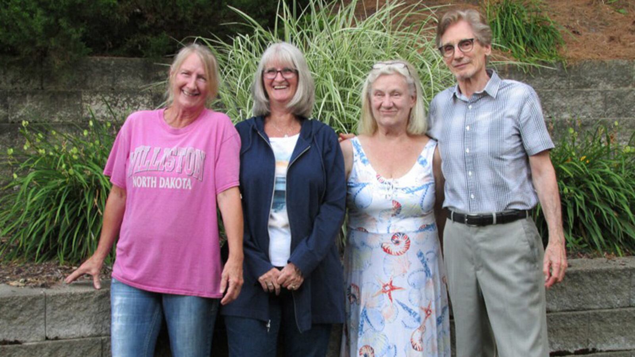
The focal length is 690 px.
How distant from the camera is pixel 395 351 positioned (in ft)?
9.58

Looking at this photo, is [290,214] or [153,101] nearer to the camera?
[290,214]

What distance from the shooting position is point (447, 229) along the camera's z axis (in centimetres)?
292

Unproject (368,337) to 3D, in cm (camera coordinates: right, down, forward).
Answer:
(22, 68, 295)

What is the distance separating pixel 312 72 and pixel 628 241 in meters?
2.11

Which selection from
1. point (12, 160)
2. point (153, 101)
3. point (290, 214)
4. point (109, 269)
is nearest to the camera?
point (290, 214)

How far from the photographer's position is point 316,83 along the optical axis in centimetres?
406

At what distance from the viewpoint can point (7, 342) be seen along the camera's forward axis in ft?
10.3

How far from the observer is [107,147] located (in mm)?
3955

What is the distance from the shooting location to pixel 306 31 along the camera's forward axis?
5043 mm

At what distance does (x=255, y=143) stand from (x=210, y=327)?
2.51 feet

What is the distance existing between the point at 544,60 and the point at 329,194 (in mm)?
3820

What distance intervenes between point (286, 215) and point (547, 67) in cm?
369

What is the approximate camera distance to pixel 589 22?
686 cm

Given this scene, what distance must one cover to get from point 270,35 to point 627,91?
10.8ft

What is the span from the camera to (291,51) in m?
2.87

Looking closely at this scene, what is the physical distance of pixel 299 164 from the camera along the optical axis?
9.11 feet

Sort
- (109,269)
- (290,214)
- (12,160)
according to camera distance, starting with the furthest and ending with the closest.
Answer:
(12,160) > (109,269) > (290,214)

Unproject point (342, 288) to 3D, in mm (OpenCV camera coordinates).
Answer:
(104, 461, 2902)

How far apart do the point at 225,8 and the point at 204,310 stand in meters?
3.18

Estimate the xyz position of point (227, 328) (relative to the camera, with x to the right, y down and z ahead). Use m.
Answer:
(-0.37, 0.61, 2.81)

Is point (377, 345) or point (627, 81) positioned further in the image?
point (627, 81)

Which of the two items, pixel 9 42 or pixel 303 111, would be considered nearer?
pixel 303 111
